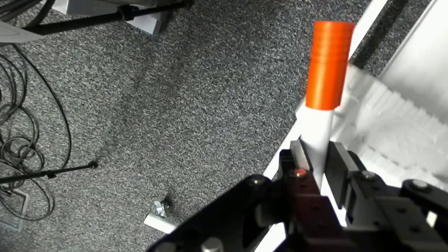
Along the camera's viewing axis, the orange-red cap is 6in out.
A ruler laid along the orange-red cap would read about 2in.
